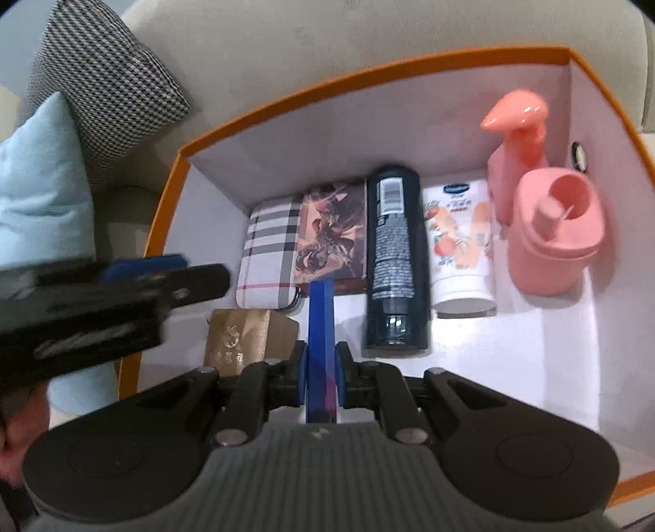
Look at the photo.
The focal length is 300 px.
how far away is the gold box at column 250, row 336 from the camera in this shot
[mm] about 210 millimetres
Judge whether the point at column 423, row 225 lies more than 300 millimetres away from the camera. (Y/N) N
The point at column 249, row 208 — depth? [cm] about 28.8 centimetres
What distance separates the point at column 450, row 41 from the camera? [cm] about 19.1 centimetres
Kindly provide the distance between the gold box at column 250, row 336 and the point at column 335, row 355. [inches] about 4.2 inches
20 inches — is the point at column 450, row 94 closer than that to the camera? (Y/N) Y
